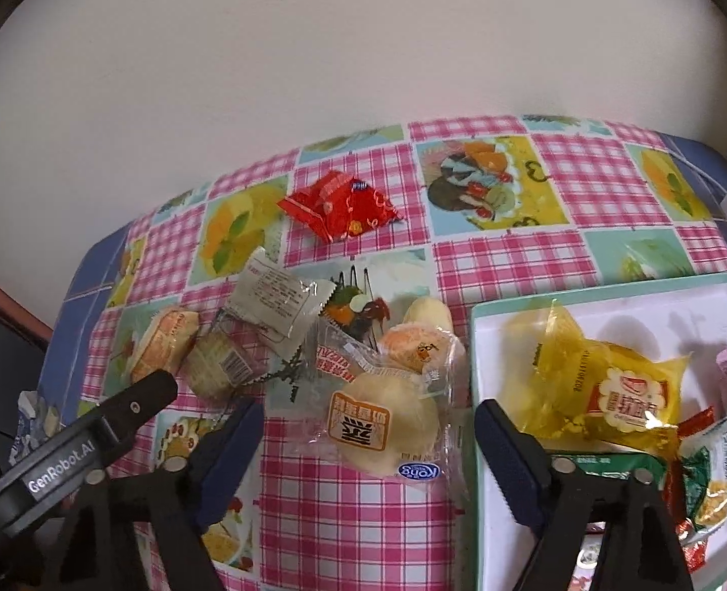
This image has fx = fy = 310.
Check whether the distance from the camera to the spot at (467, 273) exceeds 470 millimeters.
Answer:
No
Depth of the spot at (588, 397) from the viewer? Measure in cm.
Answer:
11 centimeters or so.
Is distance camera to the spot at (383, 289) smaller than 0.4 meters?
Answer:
Yes
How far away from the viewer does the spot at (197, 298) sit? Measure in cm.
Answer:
Roughly 28 centimeters from the viewpoint.
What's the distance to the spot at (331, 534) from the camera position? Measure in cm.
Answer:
14 centimeters from the camera.
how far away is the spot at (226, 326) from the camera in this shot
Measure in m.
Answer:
Looks like 0.23 meters.
